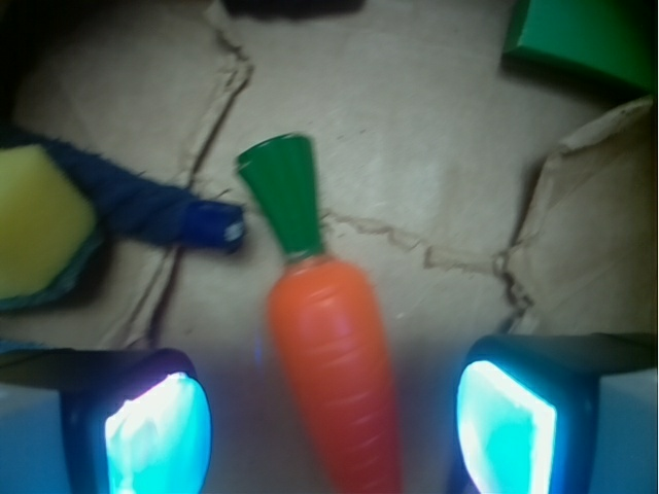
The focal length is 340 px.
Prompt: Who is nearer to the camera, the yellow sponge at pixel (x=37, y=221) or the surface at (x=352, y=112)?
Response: yellow sponge at pixel (x=37, y=221)

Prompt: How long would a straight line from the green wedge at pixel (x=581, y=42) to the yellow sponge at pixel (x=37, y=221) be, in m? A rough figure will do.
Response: 0.15

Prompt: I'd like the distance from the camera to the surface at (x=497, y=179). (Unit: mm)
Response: 103

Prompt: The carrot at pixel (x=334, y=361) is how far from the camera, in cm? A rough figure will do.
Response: 8

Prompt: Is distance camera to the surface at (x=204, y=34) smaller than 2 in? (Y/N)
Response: N.

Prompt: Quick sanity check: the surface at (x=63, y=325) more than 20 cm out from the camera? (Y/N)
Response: N.

